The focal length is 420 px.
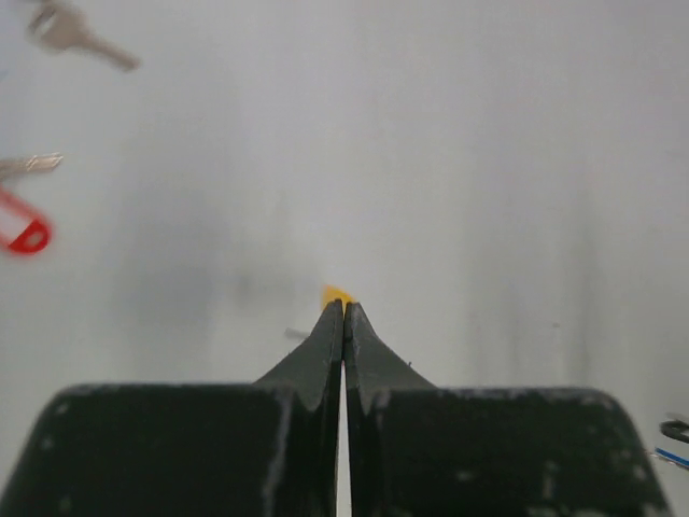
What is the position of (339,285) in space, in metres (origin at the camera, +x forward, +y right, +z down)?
(0.256, -0.005, 0.015)

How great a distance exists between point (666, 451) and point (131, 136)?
1.417 ft

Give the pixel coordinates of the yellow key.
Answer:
(337,293)

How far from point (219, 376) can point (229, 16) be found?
214 mm

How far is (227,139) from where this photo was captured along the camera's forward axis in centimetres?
24.6

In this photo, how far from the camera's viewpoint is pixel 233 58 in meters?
0.253

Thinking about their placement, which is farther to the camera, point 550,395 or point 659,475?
point 659,475

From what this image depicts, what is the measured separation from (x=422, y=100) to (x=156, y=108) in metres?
0.172

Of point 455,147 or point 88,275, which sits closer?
point 88,275

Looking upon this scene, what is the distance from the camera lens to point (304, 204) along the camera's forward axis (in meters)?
0.255

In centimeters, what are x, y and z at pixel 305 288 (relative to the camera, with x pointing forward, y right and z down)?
(24.9, -2.5, 1.6)

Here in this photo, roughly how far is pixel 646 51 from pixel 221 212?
399 millimetres

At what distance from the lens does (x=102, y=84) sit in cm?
22.8

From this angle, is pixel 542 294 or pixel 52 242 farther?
pixel 542 294

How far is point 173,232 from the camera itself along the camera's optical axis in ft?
0.754

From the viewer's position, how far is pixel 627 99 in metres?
0.358

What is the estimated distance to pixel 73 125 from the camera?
22.1 cm

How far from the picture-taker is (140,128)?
0.231 metres
